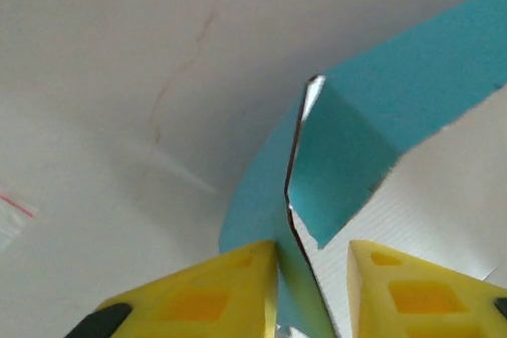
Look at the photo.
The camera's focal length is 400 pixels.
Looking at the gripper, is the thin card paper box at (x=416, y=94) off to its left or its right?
Right
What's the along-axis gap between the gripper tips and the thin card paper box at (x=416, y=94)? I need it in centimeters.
Around 0.9 cm
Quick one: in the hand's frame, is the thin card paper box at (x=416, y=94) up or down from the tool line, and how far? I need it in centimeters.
Up 3.9 cm
